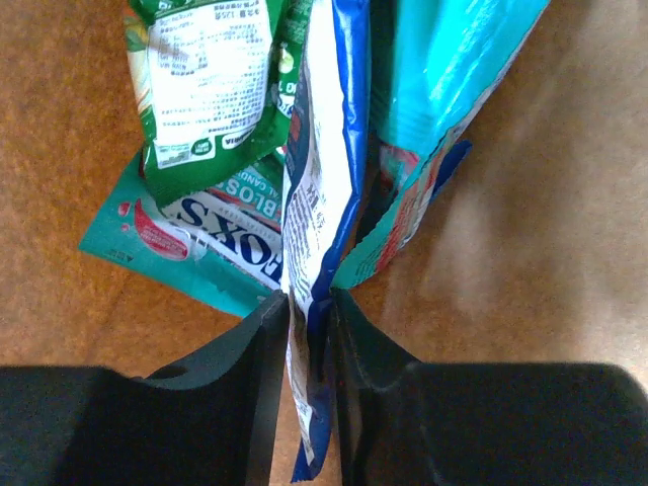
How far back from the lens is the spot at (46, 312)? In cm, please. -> It's 19.0 cm away.
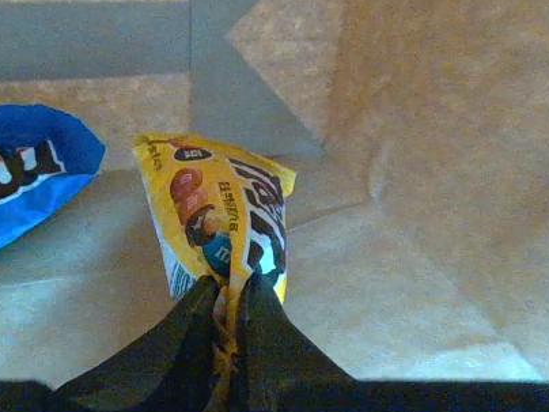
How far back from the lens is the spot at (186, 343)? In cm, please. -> It's 9.4 cm away.
